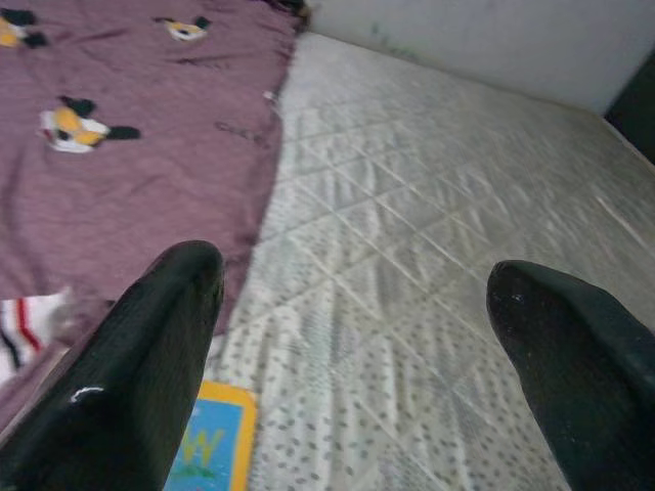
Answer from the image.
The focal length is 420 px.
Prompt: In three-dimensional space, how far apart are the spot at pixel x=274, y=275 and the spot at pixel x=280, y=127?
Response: 37.1 centimetres

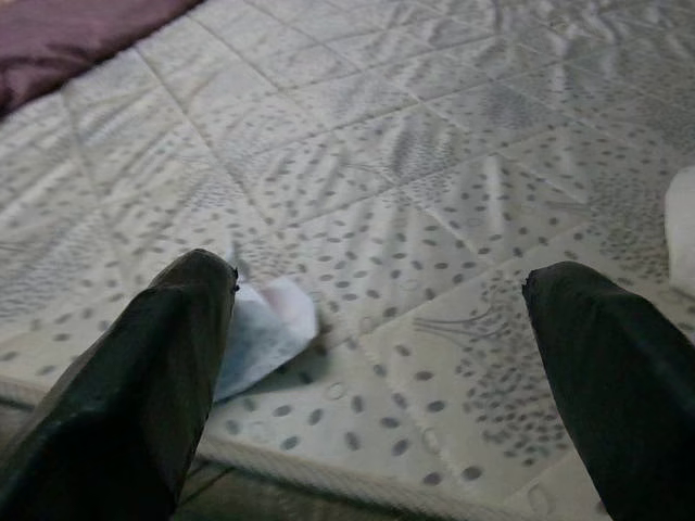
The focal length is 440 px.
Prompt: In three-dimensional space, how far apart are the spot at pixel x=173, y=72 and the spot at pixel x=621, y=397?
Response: 56.9 centimetres

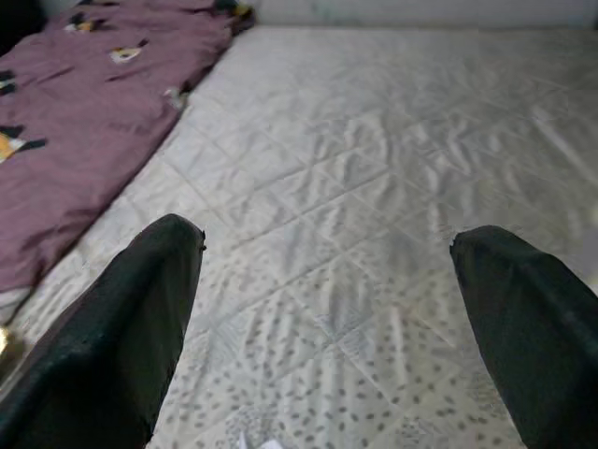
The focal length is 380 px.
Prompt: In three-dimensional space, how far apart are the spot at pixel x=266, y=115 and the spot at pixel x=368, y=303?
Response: 52.3 centimetres

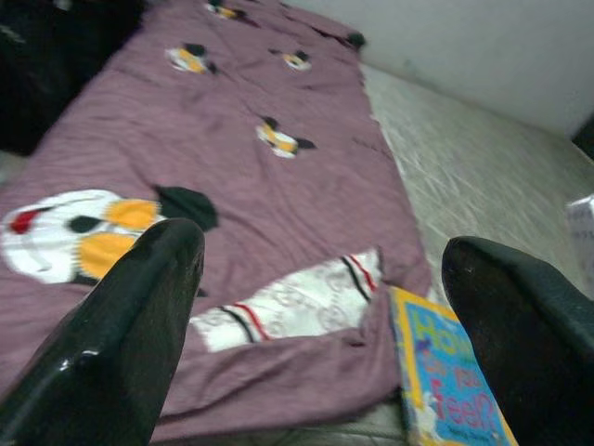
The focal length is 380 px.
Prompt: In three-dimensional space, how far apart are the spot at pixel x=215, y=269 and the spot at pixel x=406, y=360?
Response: 25.4 centimetres

